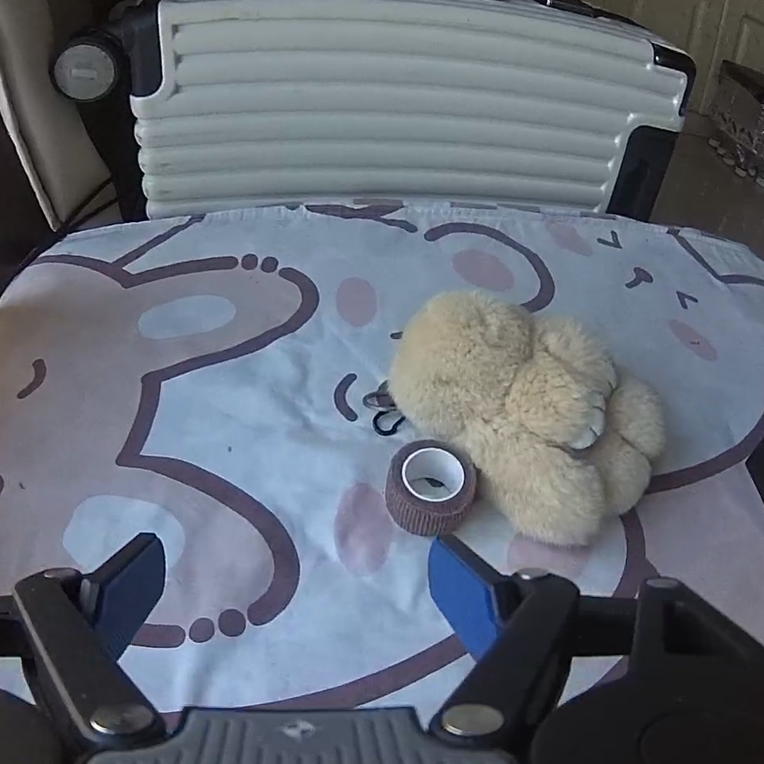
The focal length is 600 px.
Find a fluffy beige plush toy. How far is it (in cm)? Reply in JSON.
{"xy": [561, 435], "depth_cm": 24.8}
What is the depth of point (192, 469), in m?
0.30
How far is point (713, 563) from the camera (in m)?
0.26
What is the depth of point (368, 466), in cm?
30.4
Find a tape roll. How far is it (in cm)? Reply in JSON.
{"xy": [428, 493], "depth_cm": 27.9}
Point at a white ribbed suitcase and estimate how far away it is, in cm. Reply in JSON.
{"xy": [318, 83], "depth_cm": 39.2}
